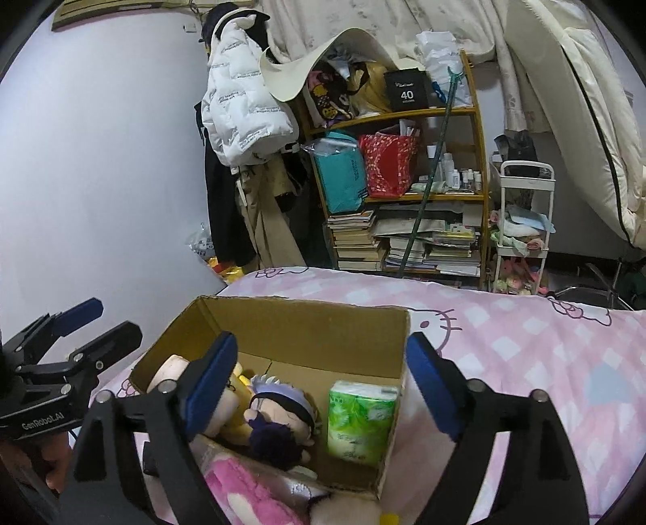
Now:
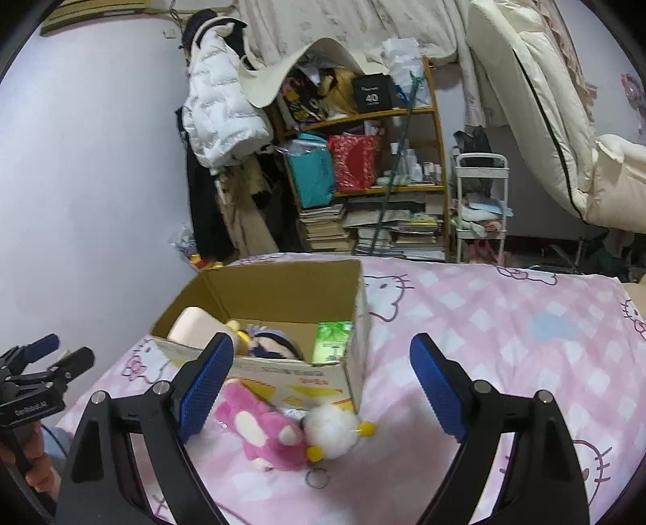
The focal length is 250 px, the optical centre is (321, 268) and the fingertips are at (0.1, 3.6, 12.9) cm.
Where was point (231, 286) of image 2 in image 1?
[234, 320]
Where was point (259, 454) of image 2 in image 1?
out of view
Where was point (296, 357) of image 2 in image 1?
[309, 426]
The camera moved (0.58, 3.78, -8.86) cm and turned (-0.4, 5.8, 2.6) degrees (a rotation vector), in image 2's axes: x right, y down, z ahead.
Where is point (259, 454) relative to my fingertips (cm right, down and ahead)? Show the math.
In image 1: out of view, so can't triangulate
Depth by eye ~ 18.5 cm
Right of the camera ~ -6.0 cm
Down from the camera ~ 17.9 cm
Offset = (right, down, depth) - fingertips = (-6.0, 17.9, 18.5) - (0.1, 3.6, 12.9) = (-6.1, 14.3, 5.6) cm
Between the fingers? no
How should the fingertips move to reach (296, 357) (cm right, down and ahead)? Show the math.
In image 1: (309, 426)
Lens distortion: too large to triangulate
Depth by eye ~ 28.5 cm
Right of the camera ~ -3.1 cm
Down from the camera ~ 10.7 cm
Offset = (right, down, depth) - fingertips = (-3.1, 10.7, 28.5) - (0.1, 3.6, 12.9) = (-3.2, 7.1, 15.6) cm
Between the fingers? no
